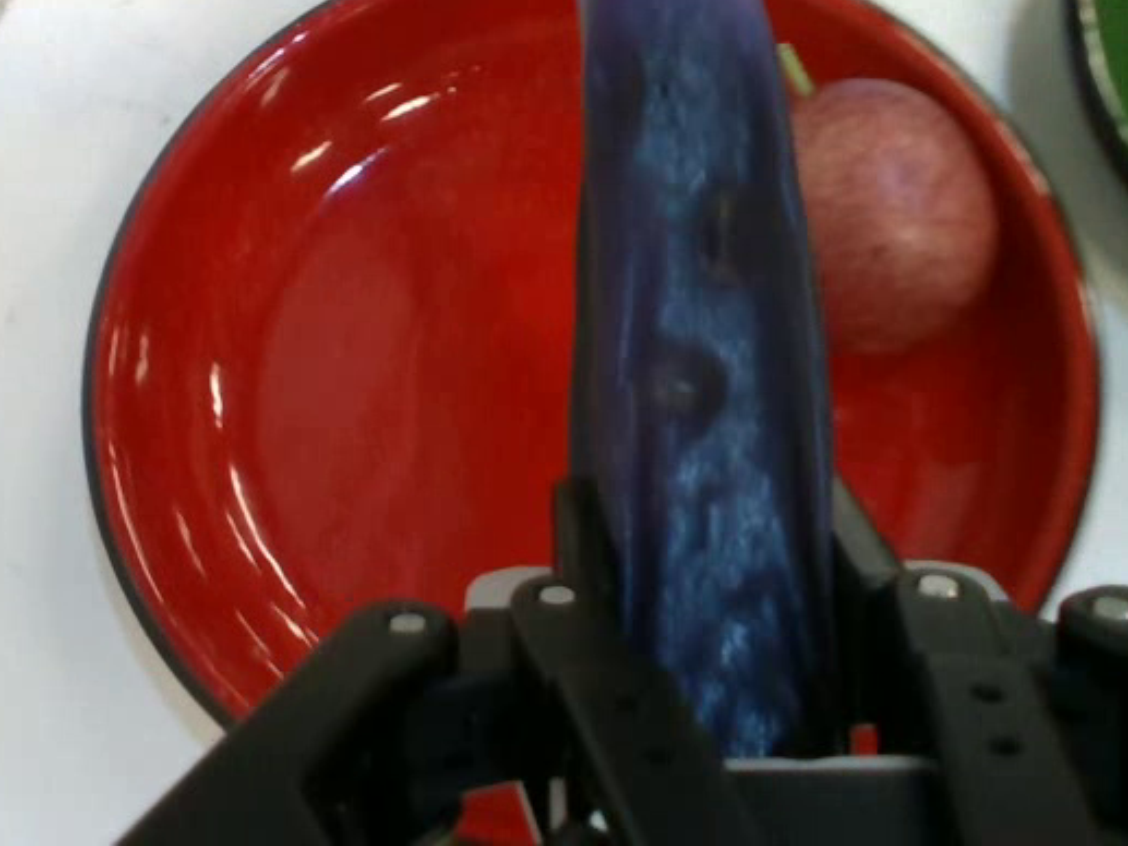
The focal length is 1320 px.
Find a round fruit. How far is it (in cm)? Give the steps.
Location: (895, 216)
Opposite edges: (880, 79), (928, 337)
Size in pixels = sqrt((928 - 880)^2 + (337 - 79)^2) = 262 px
Physical size: about 6.2 cm
Depth = focal length * physical size / size in pixels = 1320 * 6.2 / 262 = 31.2 cm
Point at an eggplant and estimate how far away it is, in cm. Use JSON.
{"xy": [699, 347], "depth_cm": 15.6}
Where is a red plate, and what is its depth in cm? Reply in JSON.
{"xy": [352, 367], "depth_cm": 35.4}
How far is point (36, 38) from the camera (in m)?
0.409
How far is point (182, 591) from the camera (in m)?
0.319
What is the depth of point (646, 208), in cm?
16.2
